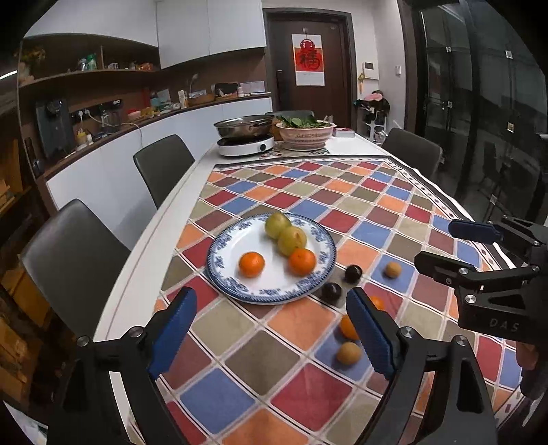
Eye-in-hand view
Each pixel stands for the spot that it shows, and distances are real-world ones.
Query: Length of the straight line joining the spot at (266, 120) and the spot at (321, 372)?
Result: 80.4cm.
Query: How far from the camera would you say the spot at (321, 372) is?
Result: 19.9cm.
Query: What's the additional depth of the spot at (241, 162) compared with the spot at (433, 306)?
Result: 54.0cm.
